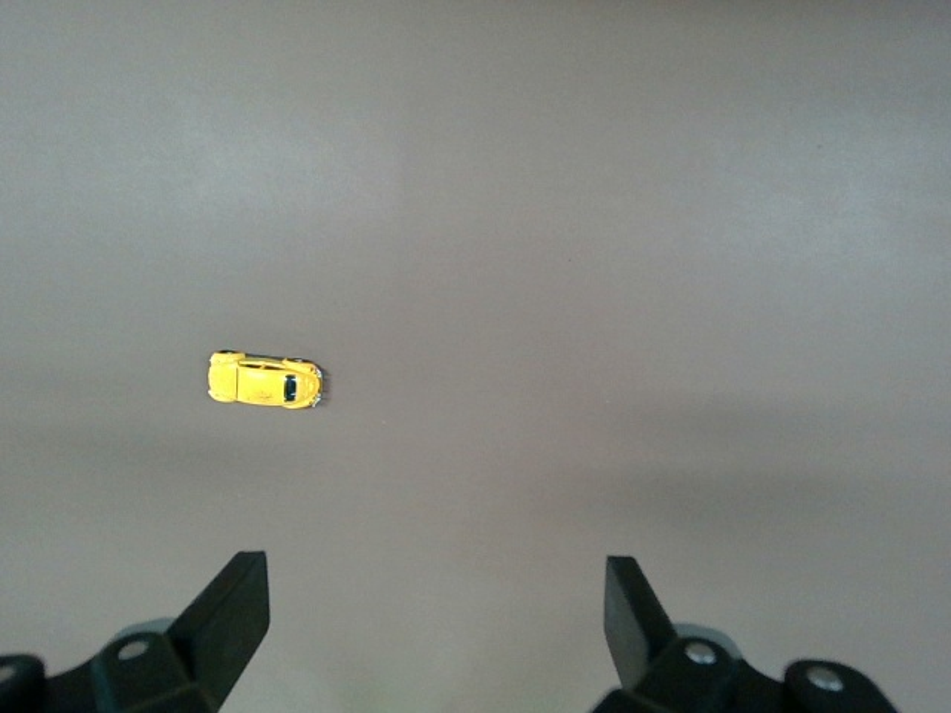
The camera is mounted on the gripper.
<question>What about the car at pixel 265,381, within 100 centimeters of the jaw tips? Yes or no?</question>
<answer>Yes</answer>
